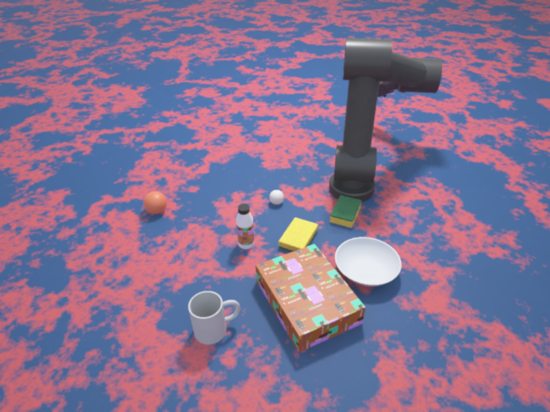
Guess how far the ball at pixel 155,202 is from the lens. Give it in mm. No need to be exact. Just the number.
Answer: 1202
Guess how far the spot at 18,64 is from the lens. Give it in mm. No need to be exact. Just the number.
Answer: 2225
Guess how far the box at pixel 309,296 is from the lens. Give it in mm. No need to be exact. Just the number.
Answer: 925
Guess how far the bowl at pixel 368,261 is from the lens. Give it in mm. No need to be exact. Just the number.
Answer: 1080
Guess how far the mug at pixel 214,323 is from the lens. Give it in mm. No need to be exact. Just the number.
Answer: 864
